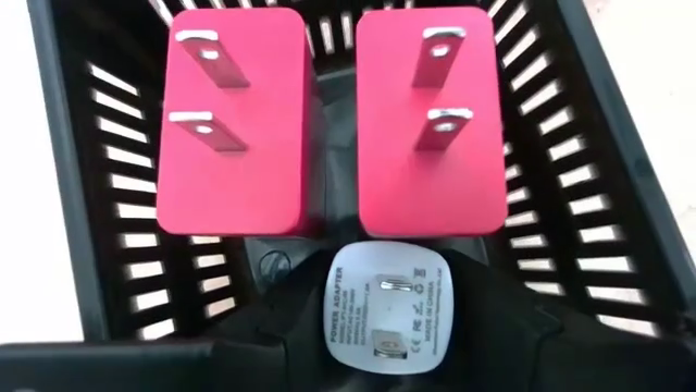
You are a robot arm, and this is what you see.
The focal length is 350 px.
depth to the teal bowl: No teal bowl in this image
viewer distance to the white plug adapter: 8 centimetres
